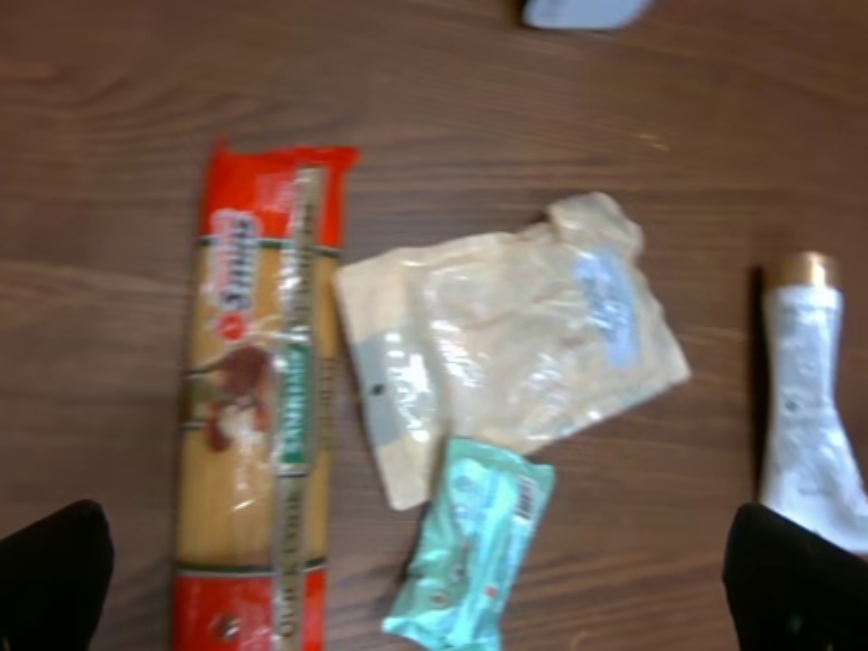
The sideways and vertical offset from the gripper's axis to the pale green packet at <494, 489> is 5.1 cm to the right and 17.3 cm down.
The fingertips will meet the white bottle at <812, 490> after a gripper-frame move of 28.2 cm to the right, 21.0 cm down and 24.6 cm forward.
